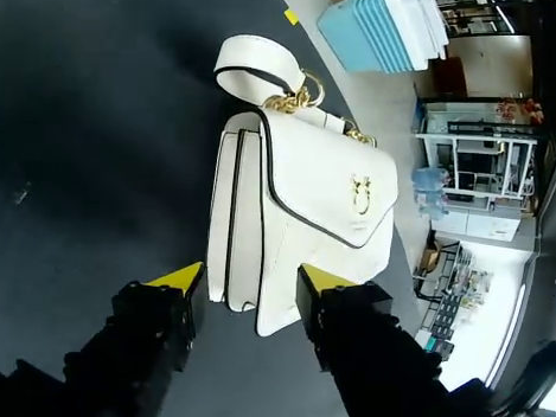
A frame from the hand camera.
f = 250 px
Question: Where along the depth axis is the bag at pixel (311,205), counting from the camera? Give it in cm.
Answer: Around 15.3cm.

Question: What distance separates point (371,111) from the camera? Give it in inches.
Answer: Depth: 82.5in.

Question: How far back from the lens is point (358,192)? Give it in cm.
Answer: The depth is 19.3cm.

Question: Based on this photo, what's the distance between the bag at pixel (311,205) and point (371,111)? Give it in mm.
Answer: 2298mm or so.

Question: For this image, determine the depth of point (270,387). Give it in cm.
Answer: That's 27.7cm.

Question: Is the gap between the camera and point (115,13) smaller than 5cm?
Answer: No

